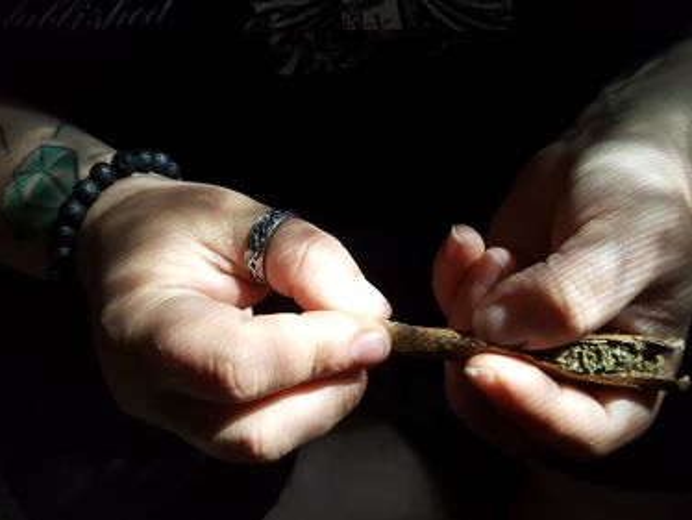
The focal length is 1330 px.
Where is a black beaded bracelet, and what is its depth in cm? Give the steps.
Location: (93, 193)
Edges: (49, 269), (161, 152)
Size in pixels = √((161 − 49)² + (269 − 152)²) = 162 px
Real size ≈ 6.1 cm
Depth = focal length × real size / size in pixels = 1330 × 6.1 / 162 = 50.1 cm
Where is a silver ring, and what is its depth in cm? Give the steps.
Location: (263, 241)
Edges: (252, 278), (274, 210)
Size in pixels = √((274 − 252)² + (278 − 210)²) = 71 px
Real size ≈ 2.4 cm
Depth = focal length × real size / size in pixels = 1330 × 2.4 / 71 = 45.0 cm
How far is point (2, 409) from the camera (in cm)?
58.9
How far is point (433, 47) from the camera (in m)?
0.555
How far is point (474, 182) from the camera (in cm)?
61.2
